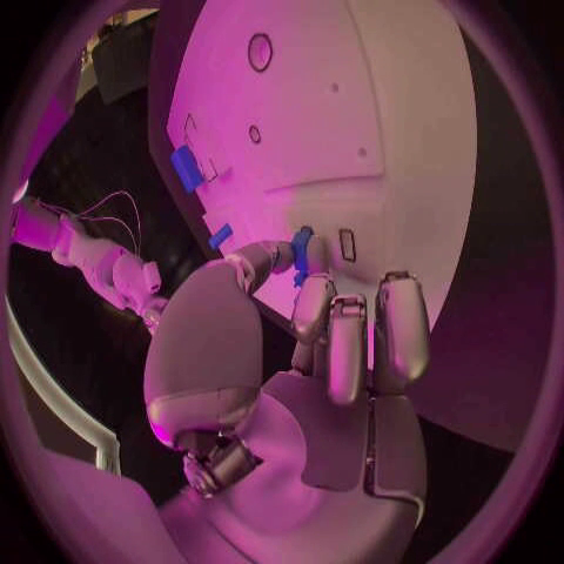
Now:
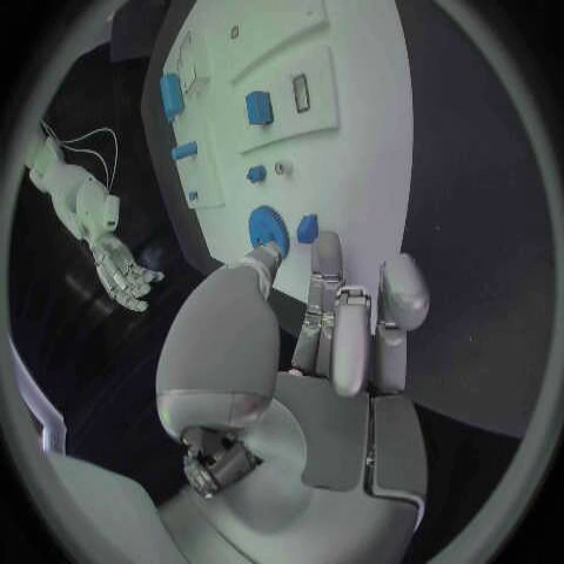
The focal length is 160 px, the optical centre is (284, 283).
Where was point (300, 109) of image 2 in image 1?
[346, 256]
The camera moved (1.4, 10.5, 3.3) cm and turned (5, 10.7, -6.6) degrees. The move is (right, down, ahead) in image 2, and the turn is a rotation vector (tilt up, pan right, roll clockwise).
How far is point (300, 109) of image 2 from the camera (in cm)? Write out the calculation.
Match in image 1: (346, 256)
Lens distortion: too large to triangulate
Estimated depth ~ 9.4 cm
